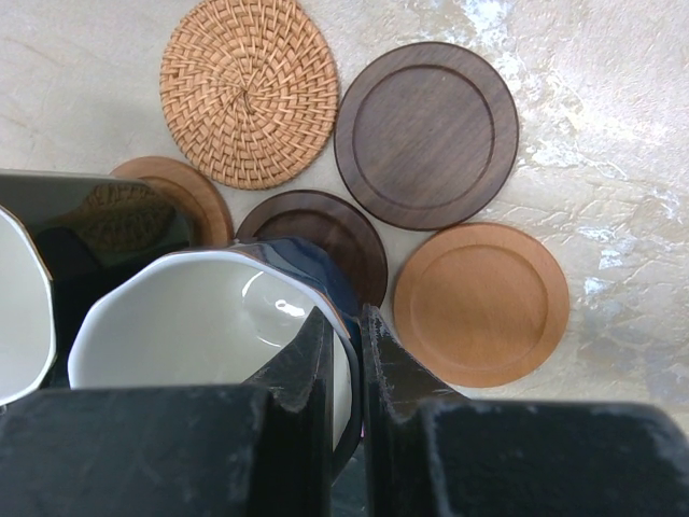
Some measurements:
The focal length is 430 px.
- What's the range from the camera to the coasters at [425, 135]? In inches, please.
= 8.2
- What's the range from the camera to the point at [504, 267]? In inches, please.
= 8.5
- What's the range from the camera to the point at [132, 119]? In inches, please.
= 9.4
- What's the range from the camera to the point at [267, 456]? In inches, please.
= 1.5
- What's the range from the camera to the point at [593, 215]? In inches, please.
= 8.2
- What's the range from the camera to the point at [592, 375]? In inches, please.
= 8.8
